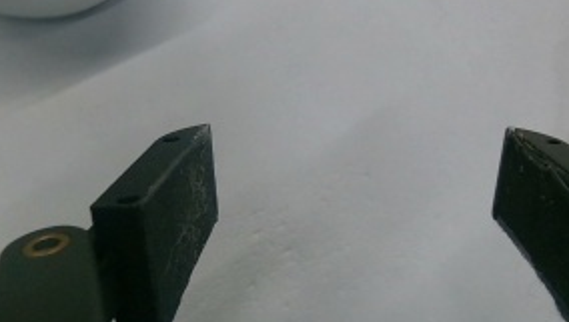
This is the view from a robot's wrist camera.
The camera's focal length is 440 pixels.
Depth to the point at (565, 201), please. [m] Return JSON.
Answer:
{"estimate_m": 0.077}
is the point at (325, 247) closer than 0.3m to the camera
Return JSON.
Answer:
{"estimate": true}
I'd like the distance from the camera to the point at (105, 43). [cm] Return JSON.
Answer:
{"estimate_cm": 18.0}
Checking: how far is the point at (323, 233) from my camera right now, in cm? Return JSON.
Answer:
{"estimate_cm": 15.2}
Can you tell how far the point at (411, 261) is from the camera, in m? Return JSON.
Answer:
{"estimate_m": 0.149}
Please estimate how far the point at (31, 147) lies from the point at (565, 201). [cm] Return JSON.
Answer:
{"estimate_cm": 16.5}
